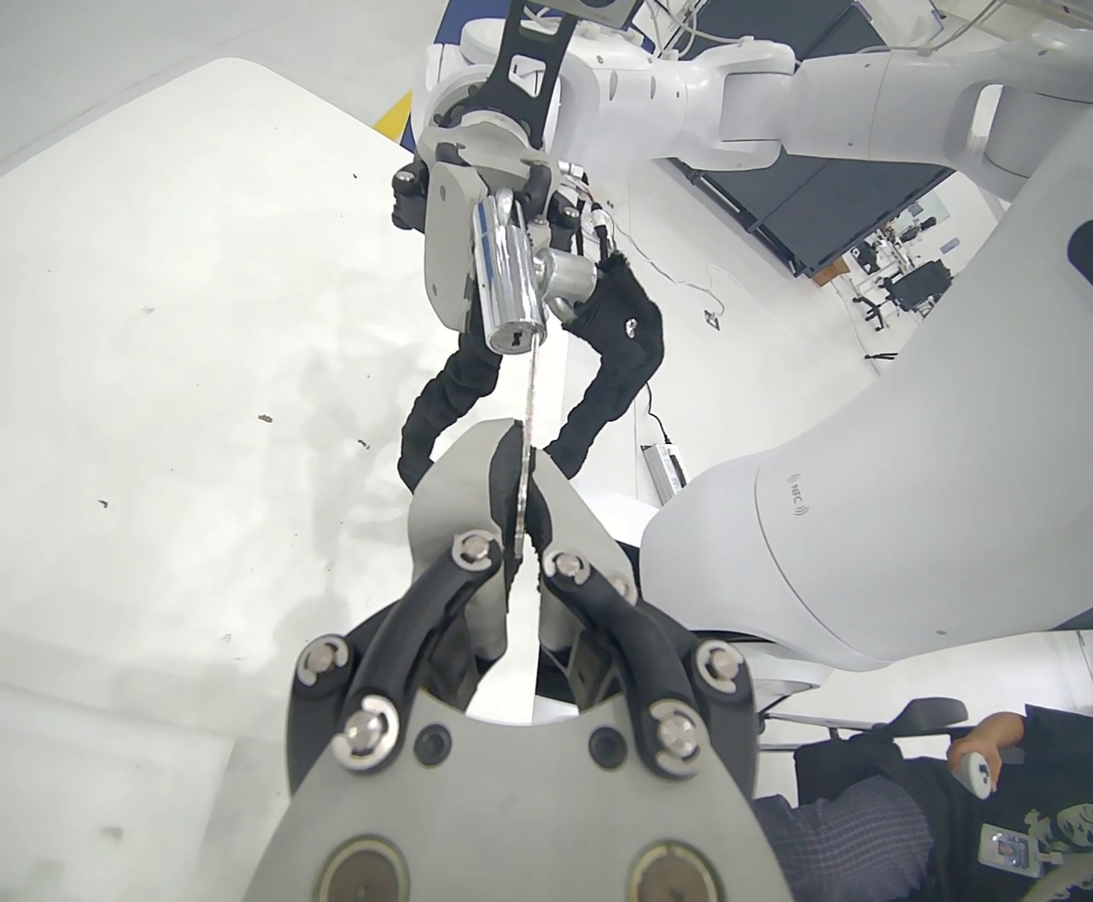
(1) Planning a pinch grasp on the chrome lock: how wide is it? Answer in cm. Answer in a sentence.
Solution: The physical width of the chrome lock comes out to 1.9 centimetres.
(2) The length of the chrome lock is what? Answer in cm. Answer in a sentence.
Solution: Physically, the chrome lock is about 5.2 centimetres in length.
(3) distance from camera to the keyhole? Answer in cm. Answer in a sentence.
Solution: By my estimate, the keyhole is 12.9 centimetres from the camera.
